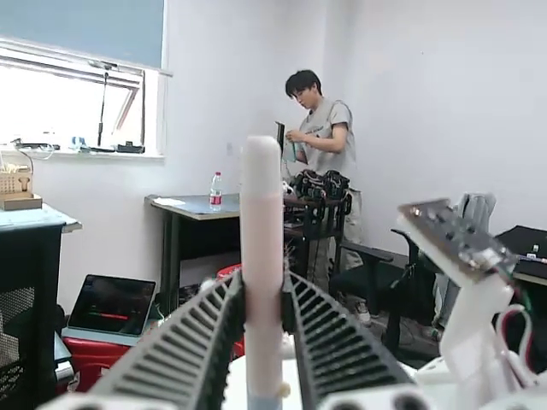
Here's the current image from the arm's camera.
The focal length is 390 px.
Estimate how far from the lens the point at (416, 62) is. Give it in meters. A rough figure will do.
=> I'd estimate 2.65m.
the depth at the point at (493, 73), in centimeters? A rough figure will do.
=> 234cm.
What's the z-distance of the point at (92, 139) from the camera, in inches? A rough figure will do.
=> The camera is 91in from the point at (92, 139).
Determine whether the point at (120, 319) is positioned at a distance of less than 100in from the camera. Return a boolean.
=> True
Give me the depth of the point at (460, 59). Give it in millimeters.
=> About 2466mm from the camera.
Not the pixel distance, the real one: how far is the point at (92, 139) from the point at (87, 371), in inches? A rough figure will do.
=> Around 56in.
